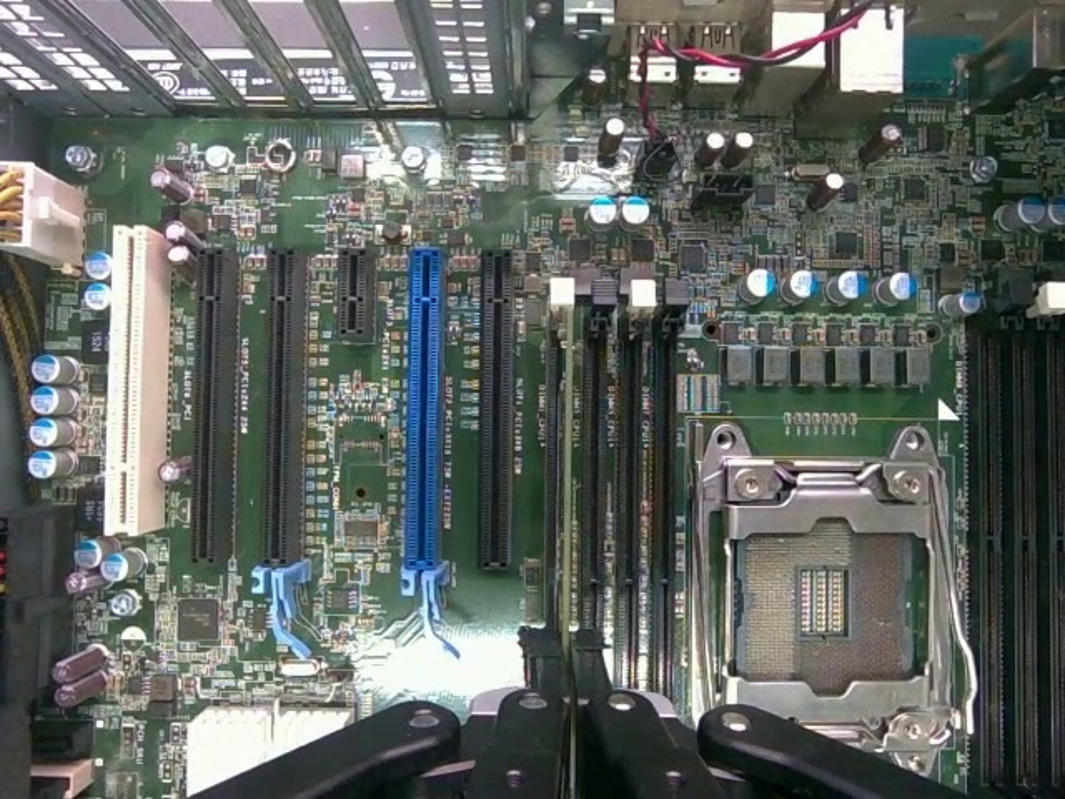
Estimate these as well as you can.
The empty CPU socket — depth? I need it in inches. No need to be exact. -> About 7 inches.
What's the empty CPU socket's width? I need it in inches. No need to be exact. -> About 2 inches.
